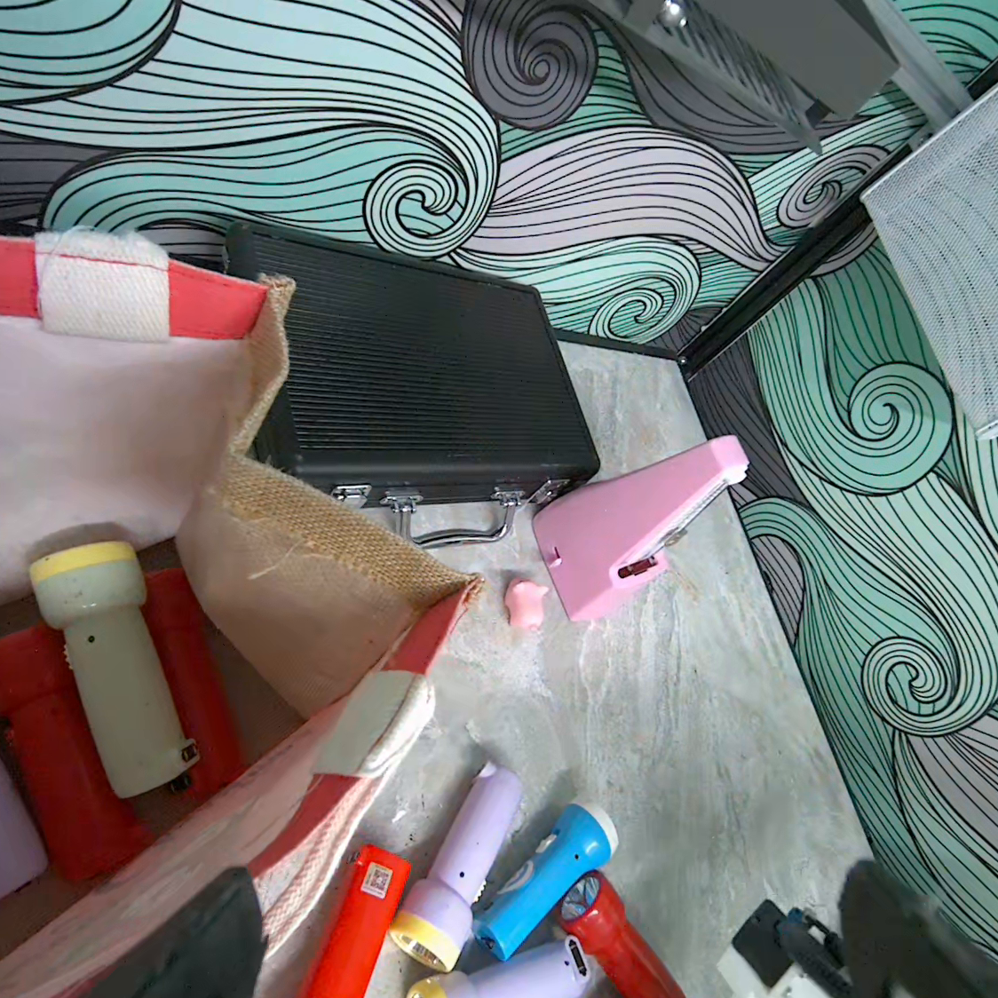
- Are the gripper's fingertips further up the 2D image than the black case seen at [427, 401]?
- No
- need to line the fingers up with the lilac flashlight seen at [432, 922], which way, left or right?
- Left
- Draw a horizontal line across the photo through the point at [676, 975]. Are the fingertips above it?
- Yes
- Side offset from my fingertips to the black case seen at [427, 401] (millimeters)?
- Left 100 millimeters
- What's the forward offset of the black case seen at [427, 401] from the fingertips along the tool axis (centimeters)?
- 42.4 centimeters
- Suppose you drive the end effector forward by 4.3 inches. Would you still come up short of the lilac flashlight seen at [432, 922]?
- Yes
